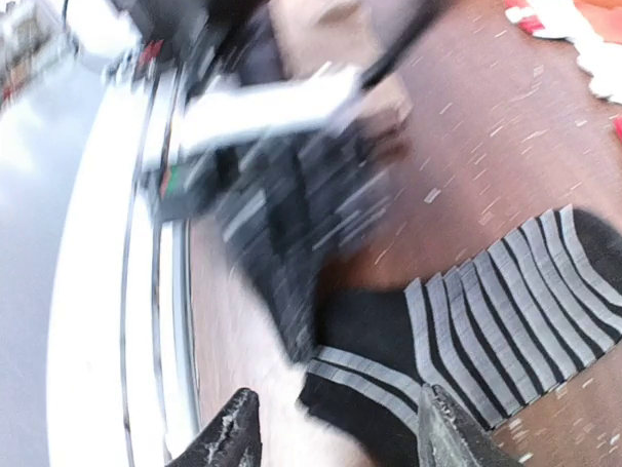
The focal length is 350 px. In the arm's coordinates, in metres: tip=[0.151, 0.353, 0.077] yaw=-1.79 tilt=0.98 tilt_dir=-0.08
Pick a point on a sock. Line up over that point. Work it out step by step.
Sock: pixel (503, 327)
Going straight down, the gripper lands at: (366, 407)
Error right in the image: about 0.069 m
Error up in the image: about 0.032 m
Image right, in the arm's axes = (cos(yaw), sin(yaw)) = (cos(-1.79), sin(-1.79)) = (-0.217, -0.976)
Image up, in the arm's axes = (-sin(yaw), cos(yaw)) = (0.976, -0.217)
Move = error right * image right + error up * image up = 0.069 * (-0.217, -0.976) + 0.032 * (0.976, -0.217) = (0.016, -0.074) m
Goal = tip + move = (0.151, 0.353) + (0.016, -0.074) = (0.167, 0.279) m
Length of the move = sqrt(0.016^2 + (-0.074)^2) = 0.076 m
Already lined up (within 0.02 m)? 0.076 >= 0.02, so no
